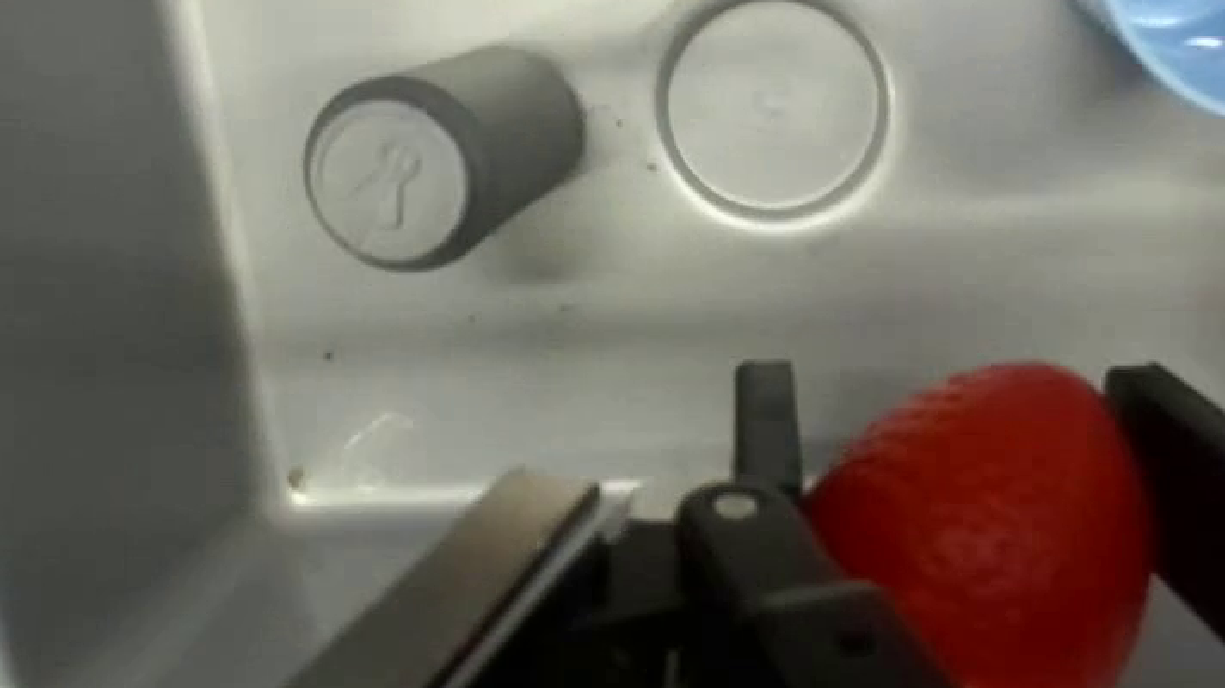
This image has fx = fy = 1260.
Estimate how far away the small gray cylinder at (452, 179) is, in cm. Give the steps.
Real span ≈ 2.6 cm
Opposite edges: (421, 67), (471, 248)
Span in the image = √((471 - 421)² + (248 - 67)²) = 188 px
Depth = focal length × real span / span in the image = 1260 × 2.6 / 188 = 17.4 cm
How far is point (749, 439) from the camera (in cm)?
14.2
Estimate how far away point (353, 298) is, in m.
0.24
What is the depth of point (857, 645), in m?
0.10
